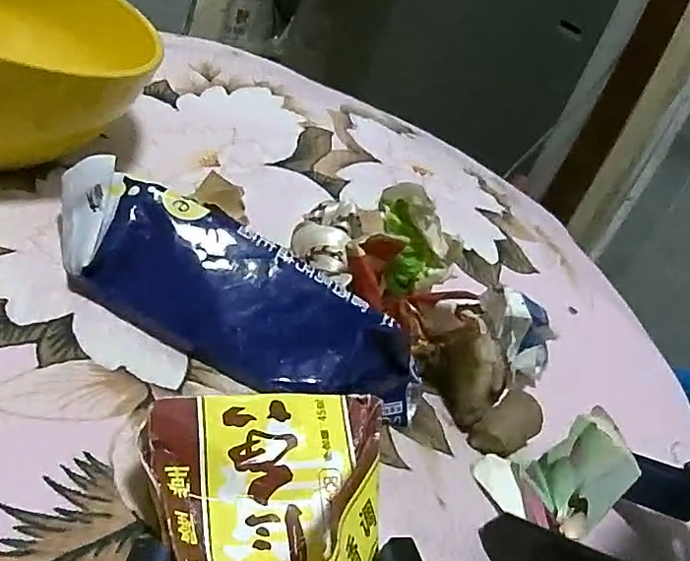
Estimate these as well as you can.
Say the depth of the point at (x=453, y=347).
21.9 cm.
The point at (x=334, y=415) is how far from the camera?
13.0 cm.
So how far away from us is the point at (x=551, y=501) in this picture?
20.1 cm.
